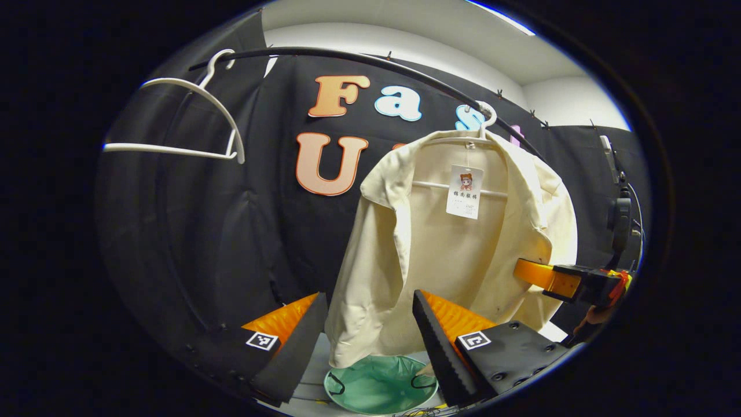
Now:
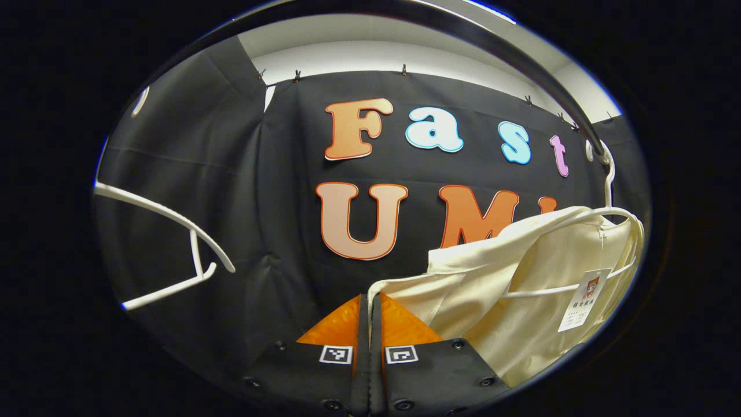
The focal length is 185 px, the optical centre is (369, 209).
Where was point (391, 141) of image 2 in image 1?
[362, 107]
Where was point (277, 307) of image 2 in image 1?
[249, 239]
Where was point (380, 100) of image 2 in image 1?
[361, 77]
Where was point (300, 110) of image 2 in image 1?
[294, 78]
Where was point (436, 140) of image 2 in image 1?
[398, 110]
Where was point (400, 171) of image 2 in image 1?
[366, 129]
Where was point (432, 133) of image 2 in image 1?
[396, 105]
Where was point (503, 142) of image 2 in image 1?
[458, 120]
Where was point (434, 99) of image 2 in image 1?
[406, 80]
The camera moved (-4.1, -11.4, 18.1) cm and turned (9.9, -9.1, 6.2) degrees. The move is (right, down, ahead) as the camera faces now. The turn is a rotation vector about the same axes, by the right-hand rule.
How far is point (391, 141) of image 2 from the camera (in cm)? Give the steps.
Same point in image 1: (362, 107)
Lens distortion: too large to triangulate
Estimated depth ≈ 67.8 cm
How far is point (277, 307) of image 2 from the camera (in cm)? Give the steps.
Same point in image 1: (249, 239)
Lens distortion: too large to triangulate
Estimated depth ≈ 59.9 cm
